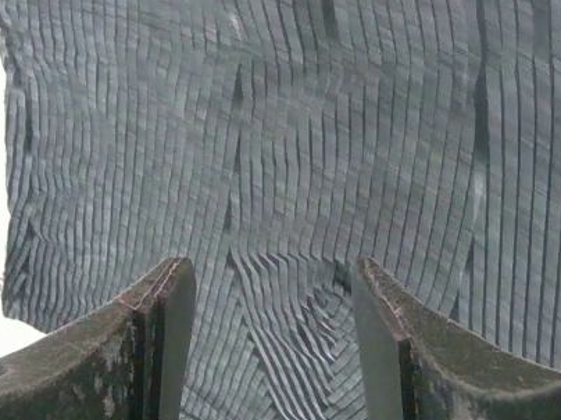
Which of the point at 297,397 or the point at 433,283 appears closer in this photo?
the point at 433,283

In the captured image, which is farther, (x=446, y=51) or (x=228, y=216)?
(x=228, y=216)

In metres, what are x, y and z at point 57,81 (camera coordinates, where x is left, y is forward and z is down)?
(0.102, 0.249, -0.059)

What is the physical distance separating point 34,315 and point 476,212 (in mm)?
269

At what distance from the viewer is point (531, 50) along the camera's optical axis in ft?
0.56

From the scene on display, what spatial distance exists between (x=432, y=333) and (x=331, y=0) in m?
0.14

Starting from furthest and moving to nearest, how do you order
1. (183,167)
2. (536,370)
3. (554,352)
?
1. (183,167)
2. (554,352)
3. (536,370)

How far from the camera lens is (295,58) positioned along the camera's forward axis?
0.20 metres

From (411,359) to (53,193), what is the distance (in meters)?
0.25

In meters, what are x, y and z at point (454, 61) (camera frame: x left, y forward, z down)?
(-0.059, 0.180, -0.050)

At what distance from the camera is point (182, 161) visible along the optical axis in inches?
9.51

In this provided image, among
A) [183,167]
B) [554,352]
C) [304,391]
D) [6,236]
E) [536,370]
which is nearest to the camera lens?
[536,370]

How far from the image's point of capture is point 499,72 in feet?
0.58

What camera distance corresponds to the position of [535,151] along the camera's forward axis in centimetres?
18.3

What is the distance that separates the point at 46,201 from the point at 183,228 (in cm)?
8.3

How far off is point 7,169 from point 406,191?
0.21 metres

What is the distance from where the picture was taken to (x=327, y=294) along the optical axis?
0.24m

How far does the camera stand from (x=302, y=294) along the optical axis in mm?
248

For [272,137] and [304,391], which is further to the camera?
[304,391]

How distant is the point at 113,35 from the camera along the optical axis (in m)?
0.23

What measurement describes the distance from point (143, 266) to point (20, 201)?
0.261 feet

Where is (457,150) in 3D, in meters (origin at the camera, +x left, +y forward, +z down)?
(-0.063, 0.193, -0.021)

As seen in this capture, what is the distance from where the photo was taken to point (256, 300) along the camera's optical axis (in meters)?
0.26
